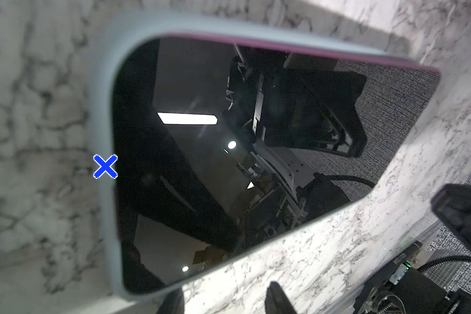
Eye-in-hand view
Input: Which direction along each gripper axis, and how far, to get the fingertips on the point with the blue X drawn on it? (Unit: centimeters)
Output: left: 2.7 cm; up: 6.2 cm; back: 1.1 cm
